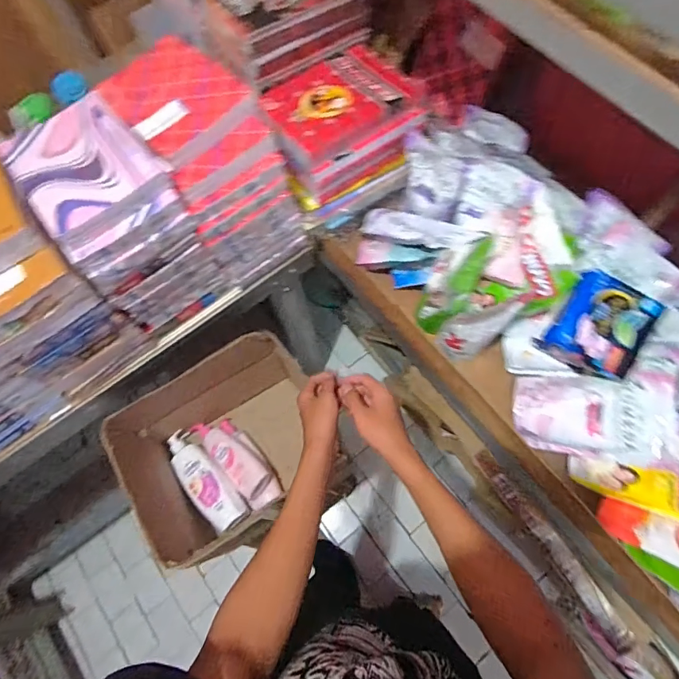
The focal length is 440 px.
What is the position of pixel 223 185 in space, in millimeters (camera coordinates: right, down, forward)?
(-170, -227, 649)

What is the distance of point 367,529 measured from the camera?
4.602 ft

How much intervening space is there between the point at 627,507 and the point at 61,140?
0.970 meters

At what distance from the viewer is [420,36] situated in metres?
0.878

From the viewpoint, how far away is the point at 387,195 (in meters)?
0.856

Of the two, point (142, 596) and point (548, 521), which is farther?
point (142, 596)

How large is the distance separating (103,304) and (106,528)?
1.105 metres

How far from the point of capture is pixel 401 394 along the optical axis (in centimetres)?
115.8

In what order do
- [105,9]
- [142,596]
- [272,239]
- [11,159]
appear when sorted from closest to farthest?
[11,159], [272,239], [105,9], [142,596]

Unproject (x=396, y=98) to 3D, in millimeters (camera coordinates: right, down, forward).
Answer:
(96, -408, 746)

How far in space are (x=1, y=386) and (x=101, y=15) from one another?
76.9cm

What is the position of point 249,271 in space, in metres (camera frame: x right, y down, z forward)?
(-0.164, -0.124, 0.802)

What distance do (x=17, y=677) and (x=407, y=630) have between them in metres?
1.037

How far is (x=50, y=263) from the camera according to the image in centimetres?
59.2

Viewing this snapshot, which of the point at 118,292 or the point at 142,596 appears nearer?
the point at 118,292

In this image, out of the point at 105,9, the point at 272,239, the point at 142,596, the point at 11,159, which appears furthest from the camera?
the point at 142,596

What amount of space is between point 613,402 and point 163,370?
30.87 inches

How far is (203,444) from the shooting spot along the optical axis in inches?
40.22

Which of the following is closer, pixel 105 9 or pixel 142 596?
pixel 105 9

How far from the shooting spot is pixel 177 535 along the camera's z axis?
0.800m

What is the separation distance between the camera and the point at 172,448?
99.6cm

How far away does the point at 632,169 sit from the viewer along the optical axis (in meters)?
0.960

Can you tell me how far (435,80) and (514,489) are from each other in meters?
0.818
